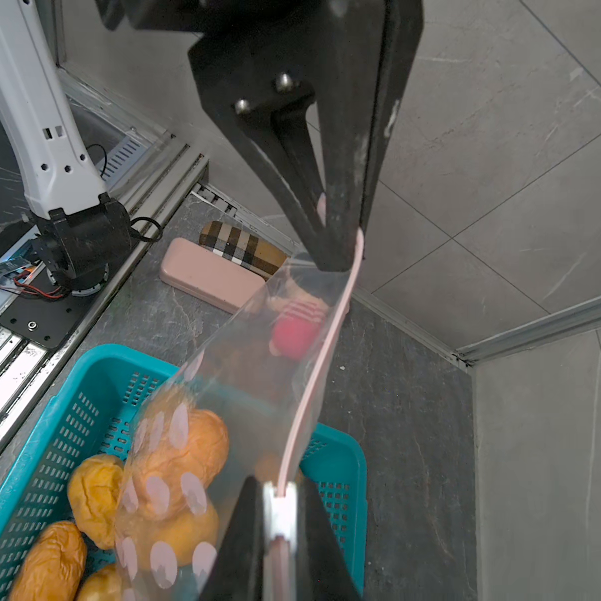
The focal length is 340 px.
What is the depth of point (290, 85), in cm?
10.5
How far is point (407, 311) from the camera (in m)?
0.78
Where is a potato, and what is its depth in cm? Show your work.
Location: (50, 574)
Edges: (26, 555), (81, 578)
Size in the image = √((81 - 26)² + (578 - 555)²) = 60 px
Actual size ≈ 5.0 cm
Distance from the camera = focal length · actual size / size in the image = 340 · 5.0 / 60 = 28.3 cm
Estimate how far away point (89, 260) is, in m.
0.36
